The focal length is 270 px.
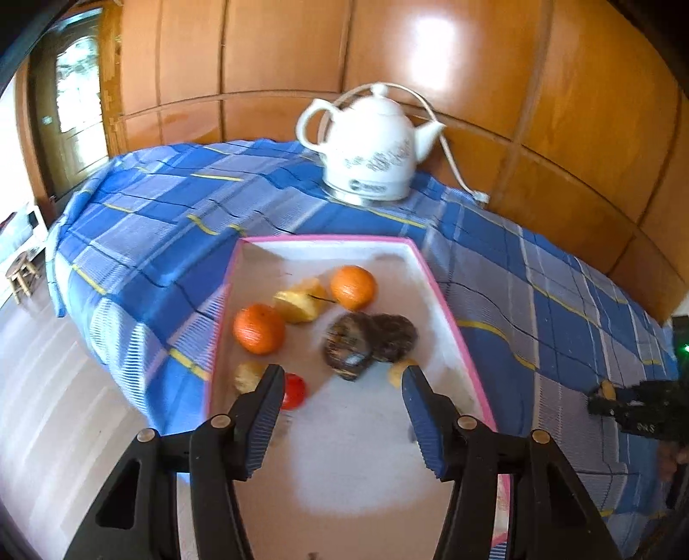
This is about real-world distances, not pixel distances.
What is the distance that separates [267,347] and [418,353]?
0.124 m

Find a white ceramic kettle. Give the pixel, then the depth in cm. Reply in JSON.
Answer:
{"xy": [370, 147], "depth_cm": 33.0}

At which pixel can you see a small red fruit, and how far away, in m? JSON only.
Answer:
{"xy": [295, 390], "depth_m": 0.165}

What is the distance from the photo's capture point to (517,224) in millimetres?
481

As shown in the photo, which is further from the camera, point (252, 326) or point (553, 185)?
point (553, 185)

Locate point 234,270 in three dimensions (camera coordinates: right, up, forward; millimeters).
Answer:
(-100, 28, 230)

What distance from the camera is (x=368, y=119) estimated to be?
0.316 meters

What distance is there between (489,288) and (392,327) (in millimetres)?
173

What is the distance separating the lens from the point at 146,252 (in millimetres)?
260

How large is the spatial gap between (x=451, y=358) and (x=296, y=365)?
0.126 meters

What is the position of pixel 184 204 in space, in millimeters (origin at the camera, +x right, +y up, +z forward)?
(-269, 163, 370)

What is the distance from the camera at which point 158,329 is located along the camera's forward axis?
19.1cm

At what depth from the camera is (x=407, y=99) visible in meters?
0.411

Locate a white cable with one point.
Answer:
(452, 160)

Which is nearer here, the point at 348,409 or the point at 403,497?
the point at 403,497

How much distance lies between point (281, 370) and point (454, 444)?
7.6 cm

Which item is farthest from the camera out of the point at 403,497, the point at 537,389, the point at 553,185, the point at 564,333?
the point at 553,185

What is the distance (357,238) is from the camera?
27.9 cm

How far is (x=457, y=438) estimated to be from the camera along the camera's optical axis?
0.069m

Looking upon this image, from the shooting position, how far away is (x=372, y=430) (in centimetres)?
17.0

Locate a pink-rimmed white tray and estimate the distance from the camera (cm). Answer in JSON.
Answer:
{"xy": [327, 252], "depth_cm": 28.3}
